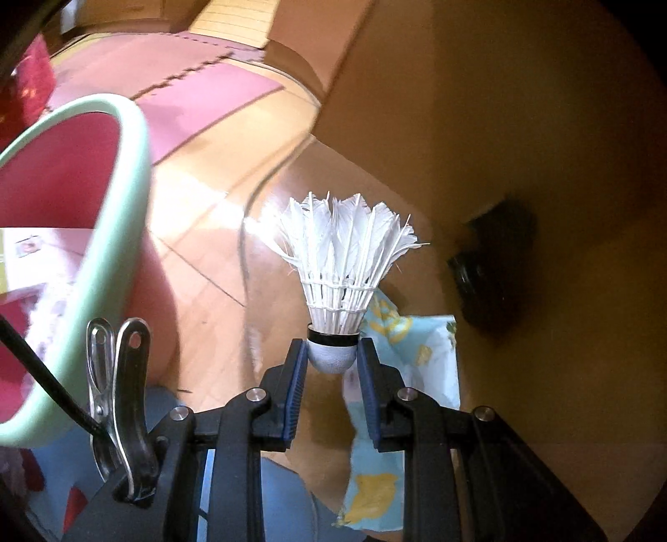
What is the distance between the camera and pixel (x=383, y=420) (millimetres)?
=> about 73 millimetres
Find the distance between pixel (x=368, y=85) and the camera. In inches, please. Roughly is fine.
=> about 9 inches
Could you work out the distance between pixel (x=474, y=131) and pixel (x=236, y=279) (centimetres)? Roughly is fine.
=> about 36 centimetres
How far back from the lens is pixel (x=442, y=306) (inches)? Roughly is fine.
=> about 12 inches
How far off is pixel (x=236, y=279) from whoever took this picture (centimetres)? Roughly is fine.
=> about 35 centimetres
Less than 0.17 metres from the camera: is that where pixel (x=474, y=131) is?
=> no
